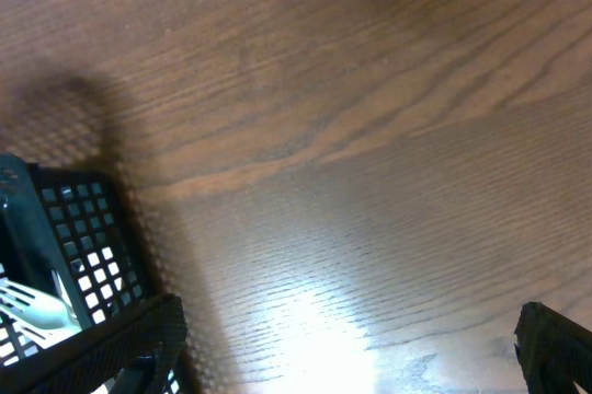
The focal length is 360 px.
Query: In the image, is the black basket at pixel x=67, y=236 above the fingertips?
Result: yes
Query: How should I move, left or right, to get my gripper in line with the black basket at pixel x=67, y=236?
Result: left
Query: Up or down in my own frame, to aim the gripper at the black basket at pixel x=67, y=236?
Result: down
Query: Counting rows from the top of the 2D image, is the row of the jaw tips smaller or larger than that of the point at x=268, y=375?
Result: smaller
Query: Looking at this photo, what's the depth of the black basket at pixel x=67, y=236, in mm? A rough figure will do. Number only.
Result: 222
